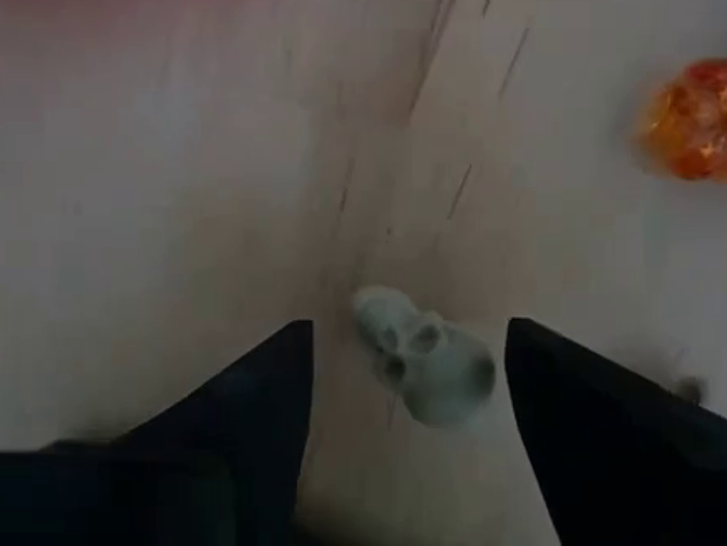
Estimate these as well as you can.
**Question:** how much further forward from the fingertips to the orange Halloween decoration at (721, 108)
**Answer:** 0.9 centimetres

**Question:** side-to-side offset of the orange Halloween decoration at (721, 108) from fingertips
**Answer:** right by 5.8 centimetres

